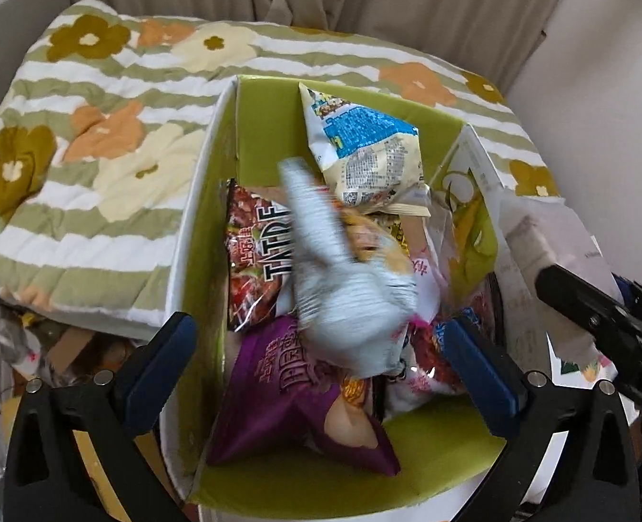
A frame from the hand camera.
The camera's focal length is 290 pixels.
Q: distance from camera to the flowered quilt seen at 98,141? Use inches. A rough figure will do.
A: 19 in.
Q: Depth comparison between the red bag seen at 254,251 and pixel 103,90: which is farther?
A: Pixel 103,90.
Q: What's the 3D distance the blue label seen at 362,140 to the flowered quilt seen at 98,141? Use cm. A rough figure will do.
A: 64 cm.
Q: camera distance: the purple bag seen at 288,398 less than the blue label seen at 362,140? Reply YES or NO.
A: YES.
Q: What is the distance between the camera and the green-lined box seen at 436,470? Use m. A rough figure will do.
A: 0.14 m.
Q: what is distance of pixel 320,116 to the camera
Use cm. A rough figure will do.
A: 21 cm.
